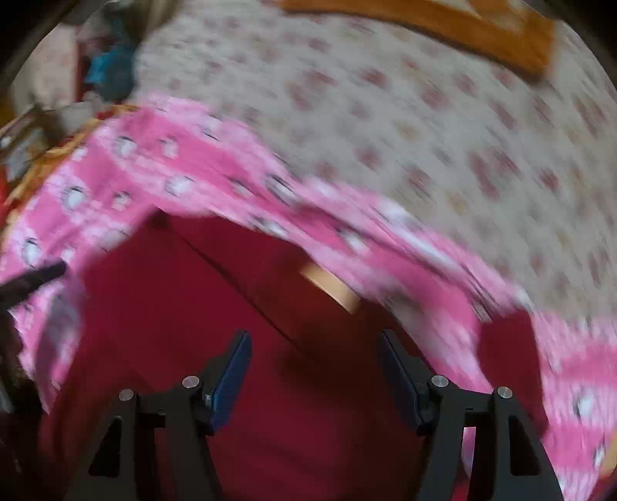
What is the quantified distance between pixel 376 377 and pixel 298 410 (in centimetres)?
7.3

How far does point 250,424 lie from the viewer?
0.154 meters

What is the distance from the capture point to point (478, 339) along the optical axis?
221 mm

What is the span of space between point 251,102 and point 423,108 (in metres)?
0.250

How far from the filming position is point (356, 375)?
0.622ft

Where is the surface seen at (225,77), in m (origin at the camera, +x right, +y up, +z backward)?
(-0.154, 0.352, -0.299)

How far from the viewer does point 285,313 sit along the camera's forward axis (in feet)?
0.710

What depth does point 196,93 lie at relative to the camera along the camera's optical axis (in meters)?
0.322

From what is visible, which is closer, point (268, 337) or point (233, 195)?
point (268, 337)

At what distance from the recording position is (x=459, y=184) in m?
0.225

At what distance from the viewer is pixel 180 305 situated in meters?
0.189

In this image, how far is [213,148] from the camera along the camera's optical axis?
31.1cm

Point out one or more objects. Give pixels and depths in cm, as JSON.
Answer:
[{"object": "red garment", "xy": [216, 301], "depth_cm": 20.4}, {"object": "tan label", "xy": [331, 287], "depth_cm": 23.7}, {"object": "pink blanket", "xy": [185, 165], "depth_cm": 34.0}]

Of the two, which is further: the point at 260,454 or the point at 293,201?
the point at 293,201

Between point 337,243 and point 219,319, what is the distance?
0.156 meters

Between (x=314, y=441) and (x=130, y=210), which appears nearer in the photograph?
(x=314, y=441)

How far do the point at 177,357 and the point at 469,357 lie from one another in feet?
0.970

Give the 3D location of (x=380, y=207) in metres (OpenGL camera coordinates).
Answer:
(0.074, 0.069, -0.235)
